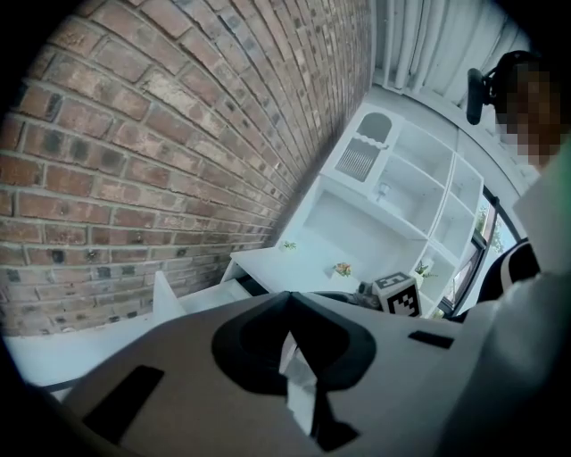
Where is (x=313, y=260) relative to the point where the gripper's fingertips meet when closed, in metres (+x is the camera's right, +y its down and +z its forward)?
(0.191, 0.184, 0.852)

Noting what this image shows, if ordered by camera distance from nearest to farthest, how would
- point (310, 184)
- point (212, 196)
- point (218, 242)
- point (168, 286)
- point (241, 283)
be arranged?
point (168, 286)
point (212, 196)
point (218, 242)
point (241, 283)
point (310, 184)

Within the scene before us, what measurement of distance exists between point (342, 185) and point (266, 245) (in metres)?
0.688

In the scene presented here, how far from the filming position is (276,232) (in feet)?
3.457

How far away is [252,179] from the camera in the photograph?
526 millimetres

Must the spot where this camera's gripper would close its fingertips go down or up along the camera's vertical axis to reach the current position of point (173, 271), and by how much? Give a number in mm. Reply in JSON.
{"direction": "down", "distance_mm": 113}

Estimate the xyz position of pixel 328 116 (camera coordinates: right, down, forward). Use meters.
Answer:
(0.264, -0.696, 0.681)

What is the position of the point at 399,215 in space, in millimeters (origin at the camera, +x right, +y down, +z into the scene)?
(773, -84, 766)

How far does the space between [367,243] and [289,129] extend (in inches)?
33.31

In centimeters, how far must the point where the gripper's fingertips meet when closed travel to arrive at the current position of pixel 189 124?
39.4

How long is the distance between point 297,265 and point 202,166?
639 millimetres

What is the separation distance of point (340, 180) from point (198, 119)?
0.668 m

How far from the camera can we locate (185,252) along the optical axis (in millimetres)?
421

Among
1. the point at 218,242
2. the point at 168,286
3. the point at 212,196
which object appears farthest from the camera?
the point at 218,242

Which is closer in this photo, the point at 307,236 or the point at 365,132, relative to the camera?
the point at 365,132

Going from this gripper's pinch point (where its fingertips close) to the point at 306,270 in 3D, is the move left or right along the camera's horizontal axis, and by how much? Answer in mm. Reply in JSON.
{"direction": "right", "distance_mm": 107}

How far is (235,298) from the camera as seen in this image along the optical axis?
498 millimetres

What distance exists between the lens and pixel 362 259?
86.6 cm

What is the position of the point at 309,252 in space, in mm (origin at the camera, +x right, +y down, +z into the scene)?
(169, 182, 987)

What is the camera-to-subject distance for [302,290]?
0.501m

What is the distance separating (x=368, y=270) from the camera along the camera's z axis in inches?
33.13

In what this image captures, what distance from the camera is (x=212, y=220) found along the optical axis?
46.4 cm

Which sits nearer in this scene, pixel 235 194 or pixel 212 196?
pixel 212 196

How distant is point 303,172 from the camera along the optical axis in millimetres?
861

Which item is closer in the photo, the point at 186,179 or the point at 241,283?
the point at 186,179

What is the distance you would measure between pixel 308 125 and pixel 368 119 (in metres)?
0.440

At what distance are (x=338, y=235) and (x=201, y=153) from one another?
0.914m
